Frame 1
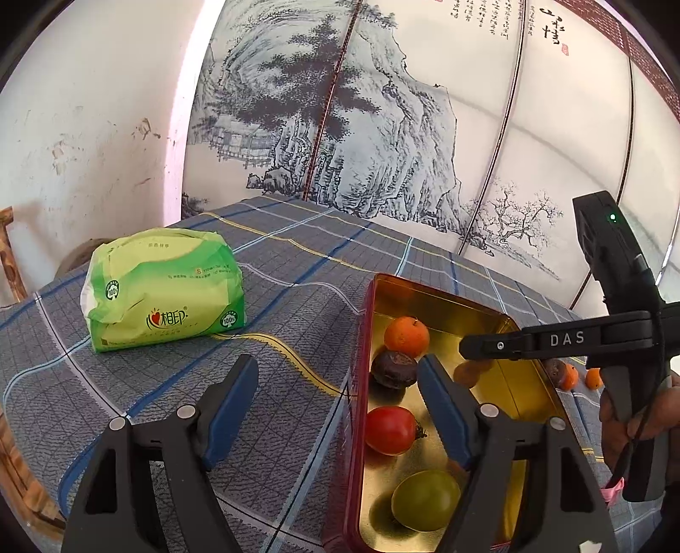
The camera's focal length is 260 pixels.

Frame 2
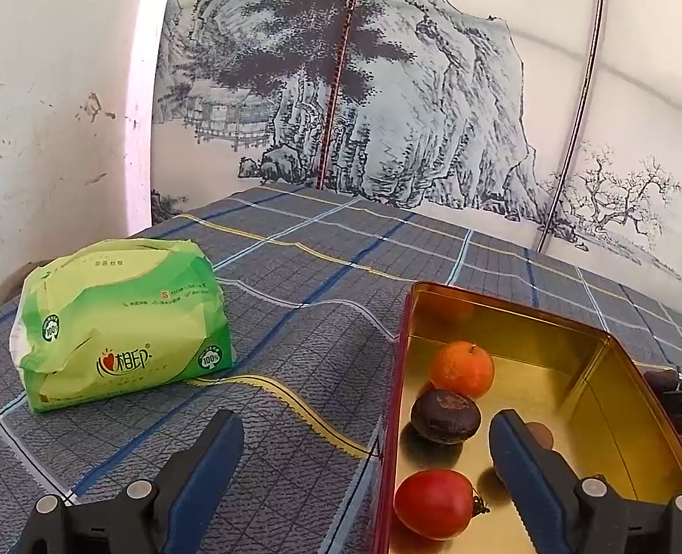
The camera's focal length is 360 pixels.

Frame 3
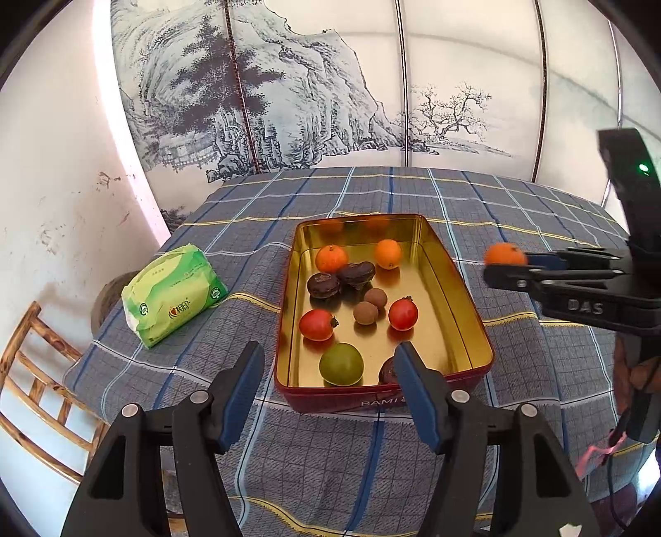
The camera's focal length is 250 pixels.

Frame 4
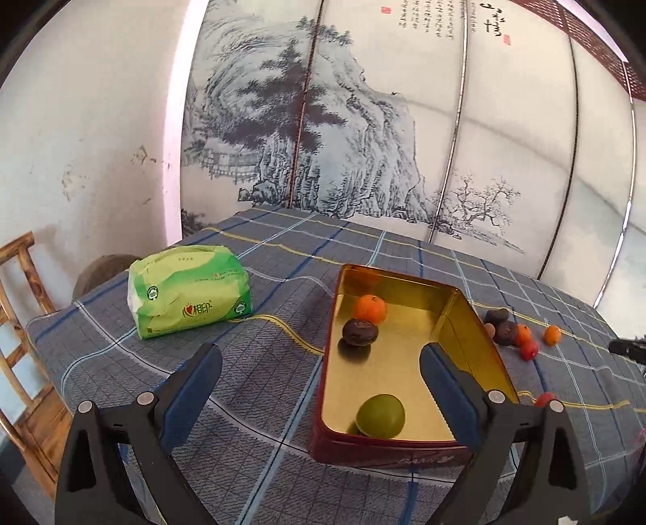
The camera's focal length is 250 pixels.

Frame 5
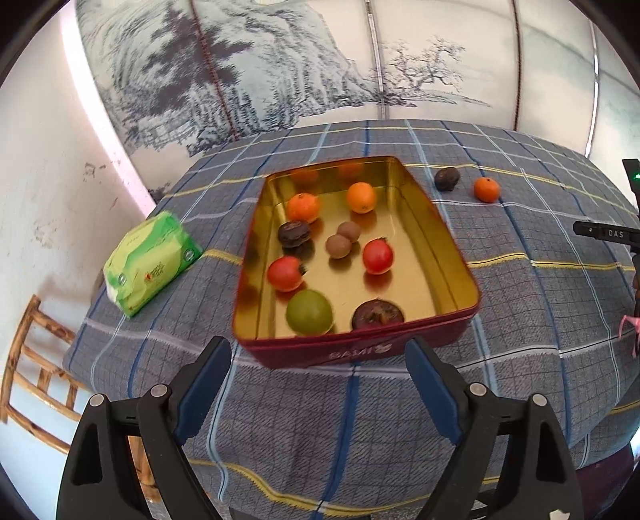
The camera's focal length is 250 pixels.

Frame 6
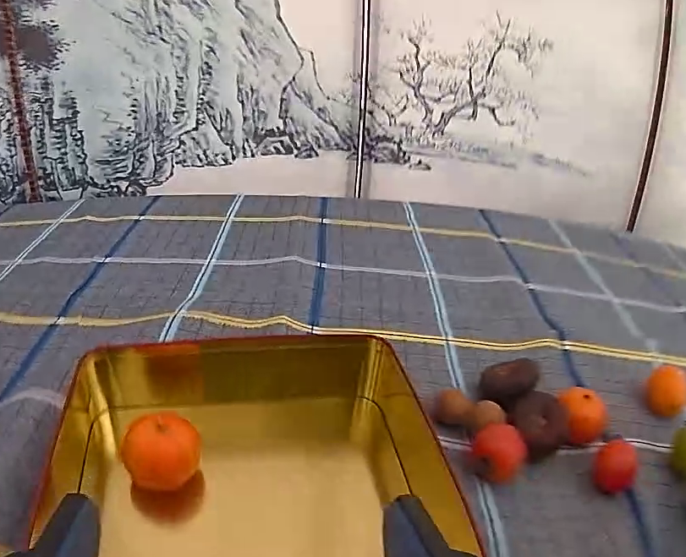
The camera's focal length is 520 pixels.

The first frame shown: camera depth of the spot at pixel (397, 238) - 57cm
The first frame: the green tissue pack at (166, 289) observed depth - 15cm
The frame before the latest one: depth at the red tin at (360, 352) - 16cm
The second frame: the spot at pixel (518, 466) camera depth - 8cm
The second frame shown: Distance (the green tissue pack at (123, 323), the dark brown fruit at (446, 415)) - 17cm
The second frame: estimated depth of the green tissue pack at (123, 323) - 16cm
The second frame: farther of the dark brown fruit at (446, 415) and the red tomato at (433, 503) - the dark brown fruit
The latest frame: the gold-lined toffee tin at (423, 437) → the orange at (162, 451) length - 13cm
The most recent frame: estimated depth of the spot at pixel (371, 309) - 42cm
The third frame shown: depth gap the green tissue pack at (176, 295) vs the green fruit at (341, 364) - 6cm
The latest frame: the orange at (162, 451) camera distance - 23cm
